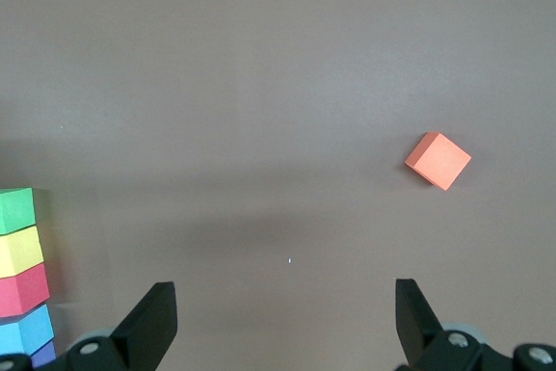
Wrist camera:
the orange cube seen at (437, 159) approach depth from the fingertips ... 0.369 metres
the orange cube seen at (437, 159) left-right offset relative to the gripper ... 0.196 metres to the right
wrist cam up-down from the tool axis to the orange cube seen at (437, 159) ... 0.005 metres up
